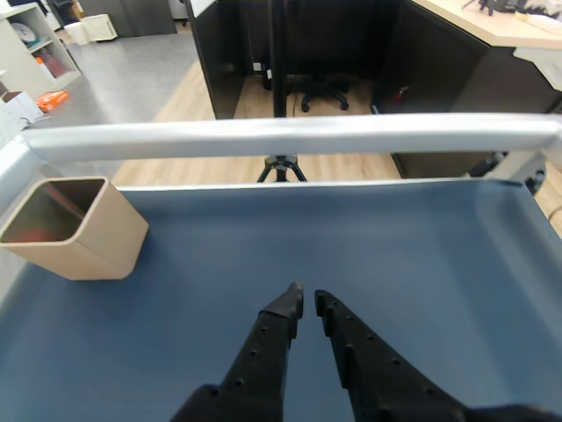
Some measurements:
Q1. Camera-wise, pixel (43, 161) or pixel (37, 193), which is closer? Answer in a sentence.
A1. Of pixel (37, 193) and pixel (43, 161), the one nearer the lens is pixel (37, 193).

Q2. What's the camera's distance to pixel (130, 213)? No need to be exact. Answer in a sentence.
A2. As far as I can tell, pixel (130, 213) is 23 centimeters from the camera.

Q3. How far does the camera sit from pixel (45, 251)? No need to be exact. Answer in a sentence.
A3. In this image, the depth of pixel (45, 251) is roughly 17 centimeters.

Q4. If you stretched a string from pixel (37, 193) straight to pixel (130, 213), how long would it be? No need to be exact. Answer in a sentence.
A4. A straight line from pixel (37, 193) to pixel (130, 213) would be 8 centimeters long.

